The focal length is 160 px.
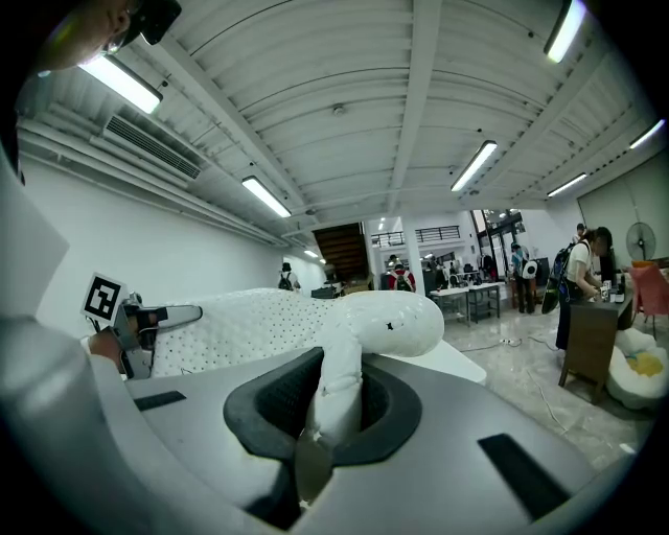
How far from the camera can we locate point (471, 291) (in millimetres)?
2668

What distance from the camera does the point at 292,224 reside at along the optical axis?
3780 mm

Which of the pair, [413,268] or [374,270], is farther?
[374,270]

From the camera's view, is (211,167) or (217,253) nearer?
(211,167)

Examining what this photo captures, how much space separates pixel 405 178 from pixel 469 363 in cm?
280.0

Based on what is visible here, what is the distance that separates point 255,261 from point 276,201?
1980mm

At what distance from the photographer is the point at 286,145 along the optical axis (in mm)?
1566

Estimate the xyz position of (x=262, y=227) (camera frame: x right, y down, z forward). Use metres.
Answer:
(-1.728, -1.065, 3.689)

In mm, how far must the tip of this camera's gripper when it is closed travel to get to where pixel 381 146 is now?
2387

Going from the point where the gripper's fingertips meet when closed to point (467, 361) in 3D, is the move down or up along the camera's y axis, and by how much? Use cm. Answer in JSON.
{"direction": "down", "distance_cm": 56.5}

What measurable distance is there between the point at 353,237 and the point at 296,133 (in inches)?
123.35

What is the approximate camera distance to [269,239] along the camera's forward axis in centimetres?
367.9

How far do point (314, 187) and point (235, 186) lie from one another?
1.273m

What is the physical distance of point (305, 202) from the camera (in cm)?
276.2

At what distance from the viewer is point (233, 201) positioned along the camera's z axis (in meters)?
2.447

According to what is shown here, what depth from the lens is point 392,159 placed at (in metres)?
1.938

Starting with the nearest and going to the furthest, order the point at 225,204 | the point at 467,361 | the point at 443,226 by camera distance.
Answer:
1. the point at 467,361
2. the point at 225,204
3. the point at 443,226

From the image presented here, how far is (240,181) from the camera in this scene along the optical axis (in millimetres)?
1952

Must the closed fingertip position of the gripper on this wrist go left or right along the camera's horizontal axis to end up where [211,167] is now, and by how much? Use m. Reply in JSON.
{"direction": "left", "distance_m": 1.585}

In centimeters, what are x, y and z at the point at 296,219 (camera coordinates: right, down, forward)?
(-86.1, -119.4, 363.3)

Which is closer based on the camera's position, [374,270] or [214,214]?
[214,214]

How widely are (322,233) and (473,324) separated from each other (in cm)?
419.3

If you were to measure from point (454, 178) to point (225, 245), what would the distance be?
14.939 ft

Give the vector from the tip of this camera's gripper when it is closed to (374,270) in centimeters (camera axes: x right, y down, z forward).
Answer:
(96.8, -5.2, 344.4)

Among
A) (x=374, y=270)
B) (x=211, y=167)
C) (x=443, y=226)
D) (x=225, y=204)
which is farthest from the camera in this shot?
(x=443, y=226)

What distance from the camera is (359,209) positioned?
135.93 inches

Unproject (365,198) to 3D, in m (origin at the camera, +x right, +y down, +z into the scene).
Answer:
(0.668, -1.472, 3.040)
